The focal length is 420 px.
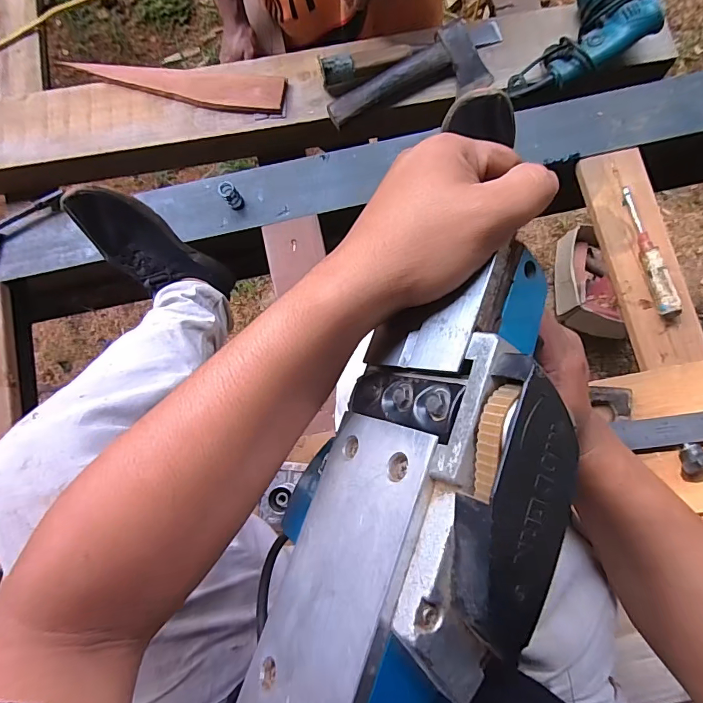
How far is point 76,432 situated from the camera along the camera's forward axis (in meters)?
0.331

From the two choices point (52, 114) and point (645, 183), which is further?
point (52, 114)

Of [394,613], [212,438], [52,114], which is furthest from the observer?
[52,114]

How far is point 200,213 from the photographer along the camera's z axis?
676 mm

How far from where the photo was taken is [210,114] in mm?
763

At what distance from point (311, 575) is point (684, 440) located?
0.571 m

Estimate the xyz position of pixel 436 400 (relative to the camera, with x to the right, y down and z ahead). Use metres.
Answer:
(0.039, 0.023, 0.195)

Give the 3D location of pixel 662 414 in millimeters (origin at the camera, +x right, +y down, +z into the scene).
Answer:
(420, 84, 571)

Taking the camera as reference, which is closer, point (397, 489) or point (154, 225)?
point (397, 489)

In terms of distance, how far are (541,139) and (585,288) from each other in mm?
899

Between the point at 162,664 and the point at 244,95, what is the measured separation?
2.698 feet

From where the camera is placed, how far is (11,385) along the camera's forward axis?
0.648 meters

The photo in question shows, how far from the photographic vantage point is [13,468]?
0.301 m

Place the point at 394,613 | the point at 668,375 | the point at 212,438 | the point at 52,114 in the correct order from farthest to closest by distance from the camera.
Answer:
the point at 52,114, the point at 668,375, the point at 212,438, the point at 394,613

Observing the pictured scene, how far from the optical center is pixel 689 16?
1.719 metres

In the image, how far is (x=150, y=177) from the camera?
5.800 feet

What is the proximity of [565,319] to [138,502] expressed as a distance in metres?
1.525

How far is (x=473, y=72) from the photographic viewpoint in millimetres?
721

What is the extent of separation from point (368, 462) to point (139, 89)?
0.883 meters

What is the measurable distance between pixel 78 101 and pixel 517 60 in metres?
0.796

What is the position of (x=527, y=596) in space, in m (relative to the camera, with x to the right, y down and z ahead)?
(0.069, 0.097, 0.167)

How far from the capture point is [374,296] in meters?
0.201
